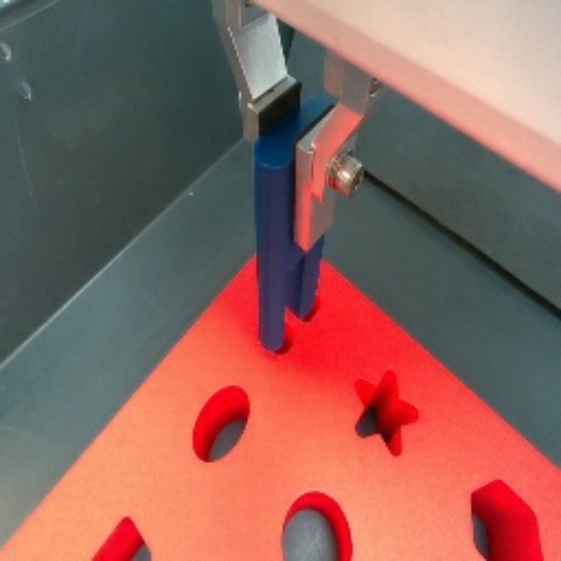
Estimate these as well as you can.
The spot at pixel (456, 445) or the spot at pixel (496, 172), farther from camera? Looks like the spot at pixel (496, 172).
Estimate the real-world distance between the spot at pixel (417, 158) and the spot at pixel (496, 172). Estimated: 65 mm.
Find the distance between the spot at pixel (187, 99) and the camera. 316 mm, roughly.
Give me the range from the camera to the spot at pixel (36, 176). It's roughly 248 mm from the lens.
